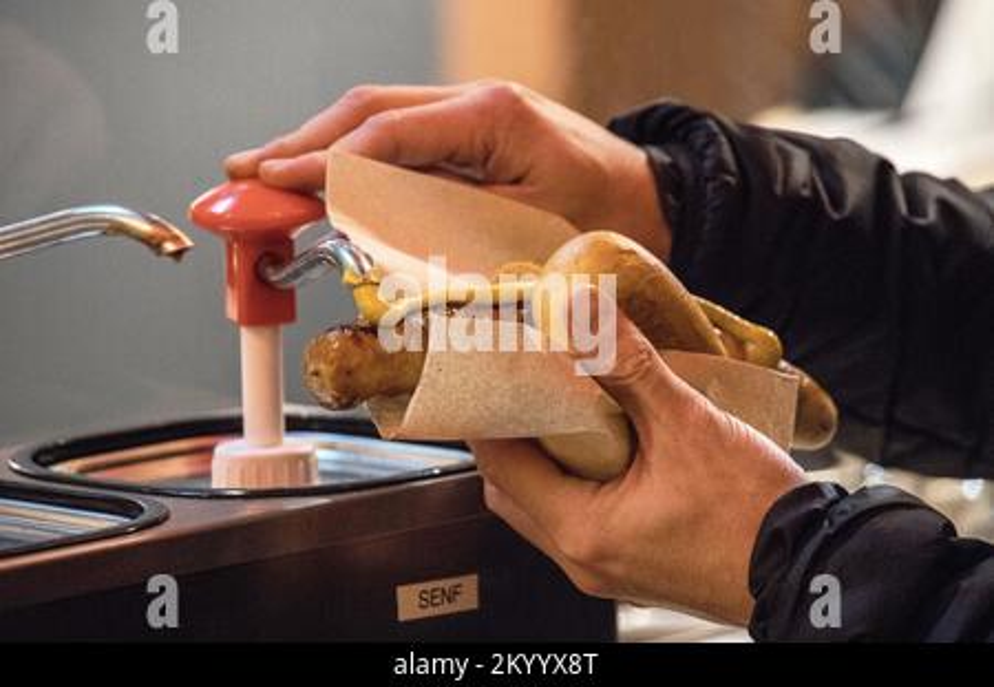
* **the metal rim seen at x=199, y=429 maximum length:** 17.0 cm
